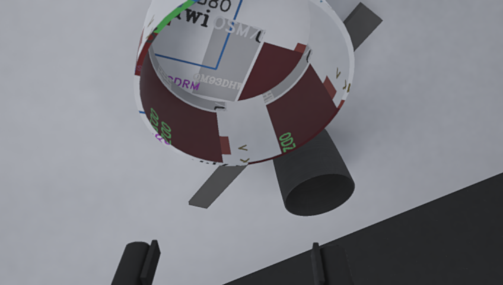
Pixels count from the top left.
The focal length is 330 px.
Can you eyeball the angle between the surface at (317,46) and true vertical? 5°
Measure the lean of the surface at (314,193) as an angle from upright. 1°
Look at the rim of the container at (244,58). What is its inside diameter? 11.3 centimeters
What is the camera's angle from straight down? 47°
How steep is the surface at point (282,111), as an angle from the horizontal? 86°
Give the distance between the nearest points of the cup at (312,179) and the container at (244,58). 4.9 centimeters
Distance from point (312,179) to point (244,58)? 15.2 centimeters
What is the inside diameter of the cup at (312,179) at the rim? 6.0 centimeters
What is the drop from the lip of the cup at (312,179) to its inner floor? 5.9 centimeters
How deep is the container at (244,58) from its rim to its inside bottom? 6.1 centimeters
